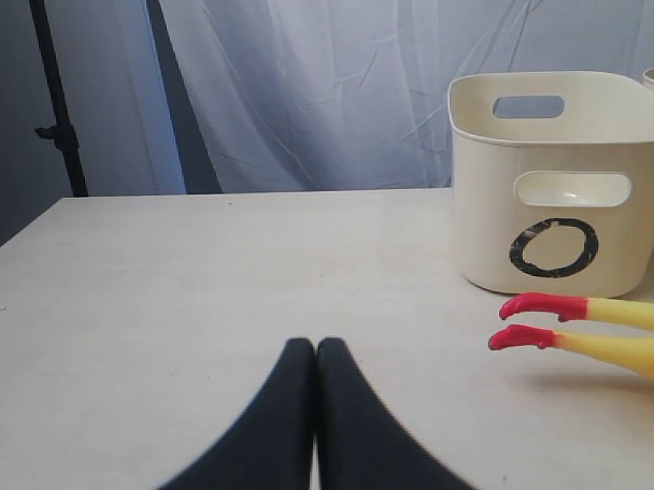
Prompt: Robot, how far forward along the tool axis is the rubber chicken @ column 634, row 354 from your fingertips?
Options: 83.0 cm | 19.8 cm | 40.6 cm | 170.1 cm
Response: 19.8 cm

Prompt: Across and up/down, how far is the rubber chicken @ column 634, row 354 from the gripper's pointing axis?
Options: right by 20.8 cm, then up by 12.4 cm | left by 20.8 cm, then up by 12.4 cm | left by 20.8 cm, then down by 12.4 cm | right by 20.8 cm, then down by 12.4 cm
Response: right by 20.8 cm, then down by 12.4 cm

